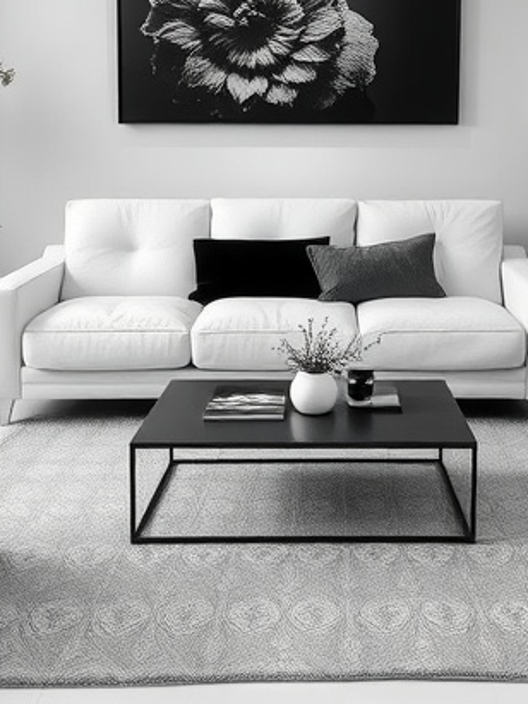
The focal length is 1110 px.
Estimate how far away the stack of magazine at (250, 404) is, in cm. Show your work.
Edge pixels: (205, 406), (287, 405)
Actual size: about 25.3 cm
Size in pixels = sqrt((287 - 205)^2 + (406 - 405)^2) = 82 px
Depth = focal length * actual size / size in pixels = 1110 * 25.3 / 82 = 342.5 cm
